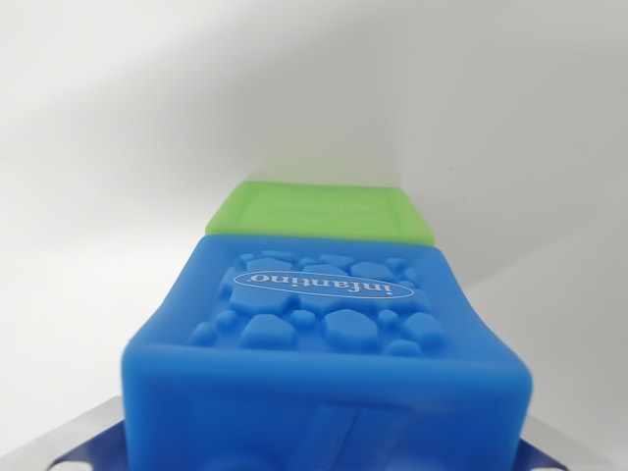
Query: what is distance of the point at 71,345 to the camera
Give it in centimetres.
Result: 17.9 cm.
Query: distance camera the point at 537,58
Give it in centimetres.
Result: Estimated at 15.0 cm.
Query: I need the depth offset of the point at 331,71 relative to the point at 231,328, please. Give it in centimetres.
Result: Depth difference is 7.3 cm.
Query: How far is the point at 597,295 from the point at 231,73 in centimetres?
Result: Roughly 14.3 cm.
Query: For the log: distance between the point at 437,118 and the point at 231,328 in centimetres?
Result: Around 10.5 cm, point to point.
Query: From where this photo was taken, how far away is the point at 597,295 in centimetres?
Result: The camera is 17.3 cm from the point at 597,295.
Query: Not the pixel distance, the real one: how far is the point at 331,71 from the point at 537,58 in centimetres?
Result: Best guess: 6.2 cm.
